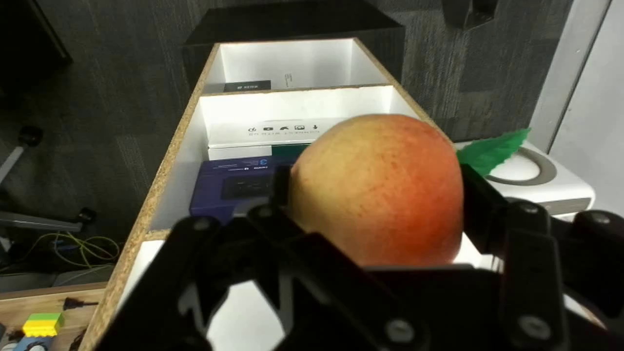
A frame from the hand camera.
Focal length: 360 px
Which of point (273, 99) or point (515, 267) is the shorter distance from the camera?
point (515, 267)

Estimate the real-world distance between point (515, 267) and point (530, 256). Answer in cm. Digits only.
0.7

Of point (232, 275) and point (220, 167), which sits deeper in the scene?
point (220, 167)

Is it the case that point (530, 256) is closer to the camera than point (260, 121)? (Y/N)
Y

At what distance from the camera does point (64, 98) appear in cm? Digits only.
102.6

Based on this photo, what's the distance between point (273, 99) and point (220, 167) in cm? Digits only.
11.2

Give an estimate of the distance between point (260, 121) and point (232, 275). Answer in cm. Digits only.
38.1

